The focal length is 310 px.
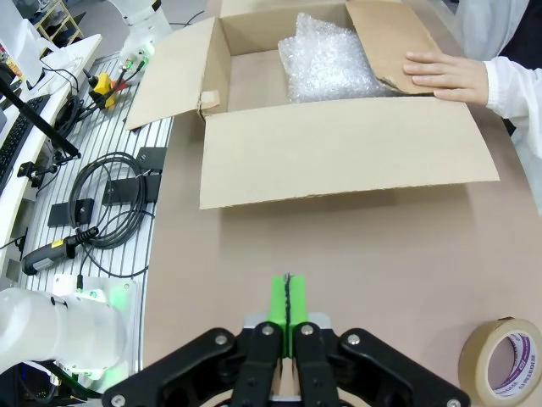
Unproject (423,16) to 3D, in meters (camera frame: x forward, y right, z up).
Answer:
(0.488, 0.335, 0.409)

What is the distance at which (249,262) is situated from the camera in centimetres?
37.3

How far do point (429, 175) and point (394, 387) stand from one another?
0.840ft

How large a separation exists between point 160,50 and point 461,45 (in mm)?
547

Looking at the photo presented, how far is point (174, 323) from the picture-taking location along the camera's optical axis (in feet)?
1.18

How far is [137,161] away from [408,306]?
0.59 meters

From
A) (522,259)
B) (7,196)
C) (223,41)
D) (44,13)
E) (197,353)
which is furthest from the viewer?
(44,13)

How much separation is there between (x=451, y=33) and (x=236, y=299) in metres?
0.62

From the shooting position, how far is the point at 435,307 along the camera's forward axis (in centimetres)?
30.0

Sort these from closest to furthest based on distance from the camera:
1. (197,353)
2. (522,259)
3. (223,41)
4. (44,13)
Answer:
1. (197,353)
2. (522,259)
3. (223,41)
4. (44,13)

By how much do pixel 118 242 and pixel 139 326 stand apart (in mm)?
175

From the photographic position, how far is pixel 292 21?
464 mm

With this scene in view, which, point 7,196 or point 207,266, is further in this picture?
point 7,196

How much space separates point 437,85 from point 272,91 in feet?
0.85

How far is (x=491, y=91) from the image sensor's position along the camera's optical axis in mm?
284

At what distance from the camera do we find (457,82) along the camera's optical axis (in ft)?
0.99

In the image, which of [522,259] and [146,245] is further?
[146,245]

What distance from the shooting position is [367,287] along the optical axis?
329 mm

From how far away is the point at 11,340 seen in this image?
269mm

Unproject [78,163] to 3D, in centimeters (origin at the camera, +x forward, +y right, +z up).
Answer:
(71.1, -49.3, 13.1)

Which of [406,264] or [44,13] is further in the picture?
[44,13]

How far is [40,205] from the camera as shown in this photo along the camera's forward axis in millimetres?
673

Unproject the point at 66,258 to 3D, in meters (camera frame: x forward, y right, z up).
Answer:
(0.555, -0.417, -0.097)
